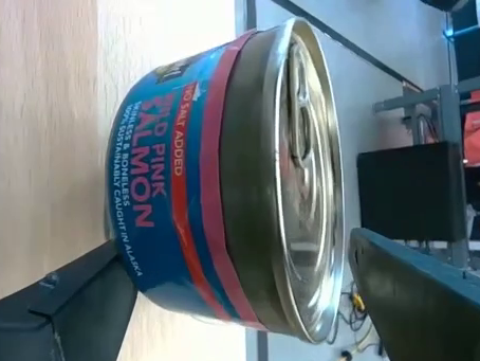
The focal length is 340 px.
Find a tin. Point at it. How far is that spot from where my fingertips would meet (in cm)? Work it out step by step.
Where the fingertips would meet: at (254, 248), depth ≈ 10.9 cm
Tin: at (224, 201), depth ≈ 7.3 cm
Ahead = object depth - fingertip depth = 7.3 - 10.9 = -3.6 cm
Right of the fingertips ≈ -1.0 cm
Down from the fingertips ≈ -1.6 cm
Total distance = √(ahead² + right² + down²) = √((-3.6)² + (-1.0)² + (-1.6)²) = 4.1 cm
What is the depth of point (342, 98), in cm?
233.0
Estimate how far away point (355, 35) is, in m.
2.512
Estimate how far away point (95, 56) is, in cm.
15.5
